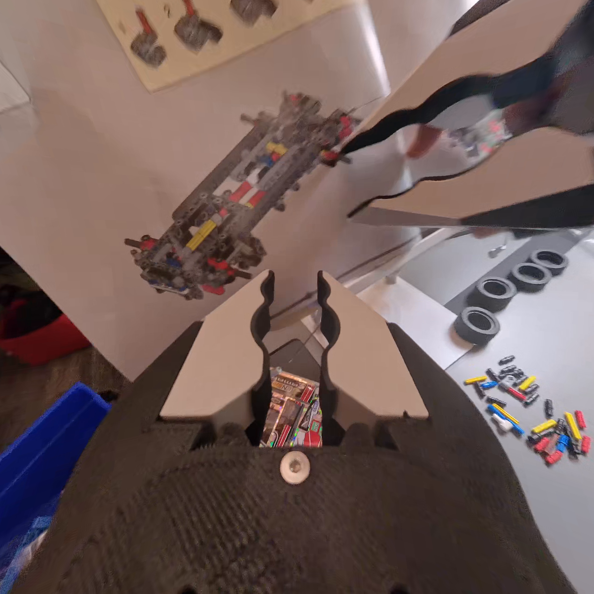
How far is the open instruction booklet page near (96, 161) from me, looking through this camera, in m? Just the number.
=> 0.120
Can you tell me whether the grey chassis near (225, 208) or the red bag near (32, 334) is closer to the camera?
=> grey chassis
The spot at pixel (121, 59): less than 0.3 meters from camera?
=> yes
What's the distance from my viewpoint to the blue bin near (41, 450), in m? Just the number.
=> 0.241
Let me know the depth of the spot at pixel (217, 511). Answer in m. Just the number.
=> 0.044
